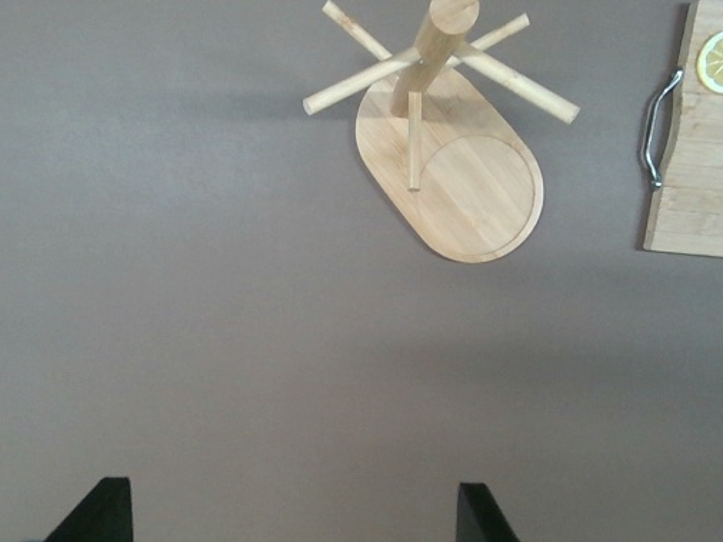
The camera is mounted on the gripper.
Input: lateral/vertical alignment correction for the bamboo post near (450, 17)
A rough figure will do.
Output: right: 7 cm, up: 20 cm
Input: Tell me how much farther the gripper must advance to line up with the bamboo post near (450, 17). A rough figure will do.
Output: roughly 13 cm
